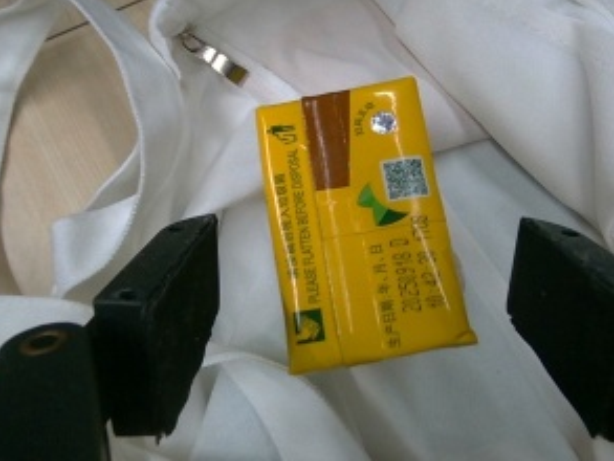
1. How long is the yellow carton please, in centimetres? No need to be exact. Answer in JSON.
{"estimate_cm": 6}
2. Before I do anything, I need to know how wide the yellow carton is. In centimetres, please. No need to be exact. Answer in JSON.
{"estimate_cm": 4}
